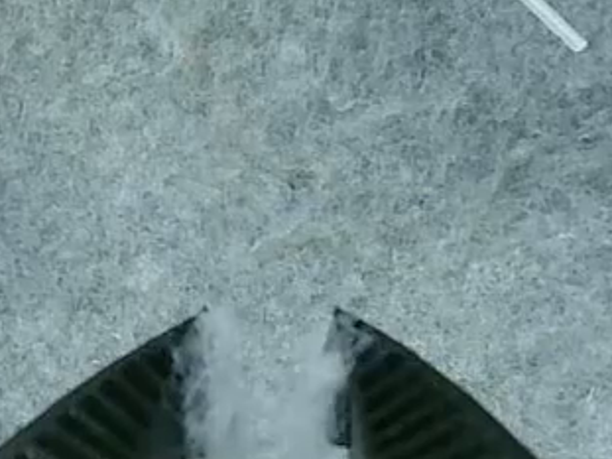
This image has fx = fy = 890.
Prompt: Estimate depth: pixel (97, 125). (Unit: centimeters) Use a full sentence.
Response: In this image, the depth of pixel (97, 125) is roughly 21.4 cm.

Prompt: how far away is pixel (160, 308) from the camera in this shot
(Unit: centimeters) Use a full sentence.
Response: Along the camera's viewing axis, pixel (160, 308) is 22.6 cm out.

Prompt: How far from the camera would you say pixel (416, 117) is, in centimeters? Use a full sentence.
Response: In camera coordinates, pixel (416, 117) has a depth of 20.6 cm.

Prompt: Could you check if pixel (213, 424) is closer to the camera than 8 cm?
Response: No

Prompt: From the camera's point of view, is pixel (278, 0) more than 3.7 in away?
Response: Yes

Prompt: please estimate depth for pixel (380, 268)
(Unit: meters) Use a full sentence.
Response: The depth of pixel (380, 268) is 0.216 m.

